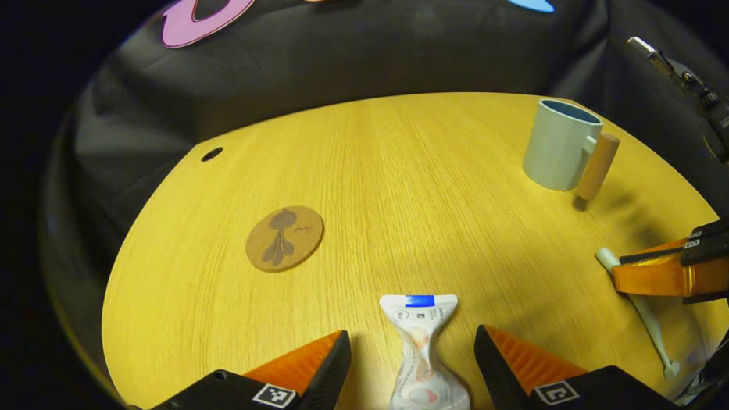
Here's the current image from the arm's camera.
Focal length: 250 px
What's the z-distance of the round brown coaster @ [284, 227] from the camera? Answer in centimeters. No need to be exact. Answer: Close to 23 cm.
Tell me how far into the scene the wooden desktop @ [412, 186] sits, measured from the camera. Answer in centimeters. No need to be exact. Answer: Depth: 25 cm.
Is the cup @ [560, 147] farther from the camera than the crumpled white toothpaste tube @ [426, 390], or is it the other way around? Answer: Farther: the cup
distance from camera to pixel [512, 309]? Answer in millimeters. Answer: I'd estimate 130 mm.
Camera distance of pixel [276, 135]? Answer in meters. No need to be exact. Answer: It's about 0.45 m away.
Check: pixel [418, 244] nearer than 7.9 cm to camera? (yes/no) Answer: No.
